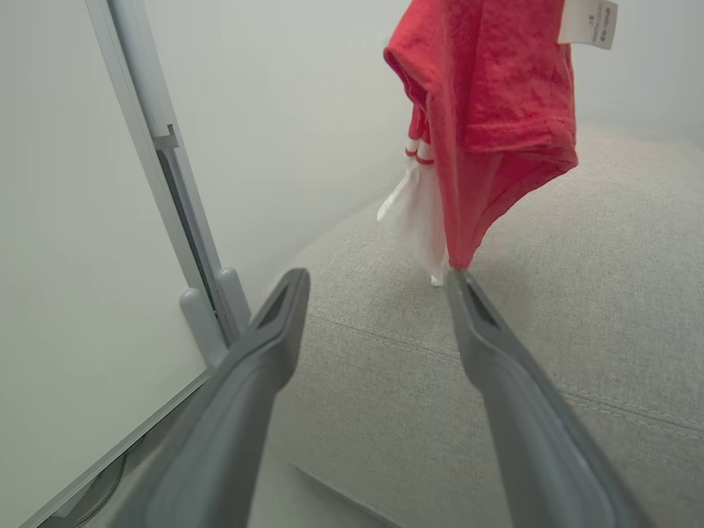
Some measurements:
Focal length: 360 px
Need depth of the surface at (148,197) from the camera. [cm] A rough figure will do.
It's about 56 cm away.

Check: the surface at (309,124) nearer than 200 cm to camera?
yep

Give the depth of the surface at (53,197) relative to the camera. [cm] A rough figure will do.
46 cm or so.

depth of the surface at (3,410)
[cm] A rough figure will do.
About 46 cm.

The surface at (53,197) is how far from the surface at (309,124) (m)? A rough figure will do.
Looks like 0.50 m.

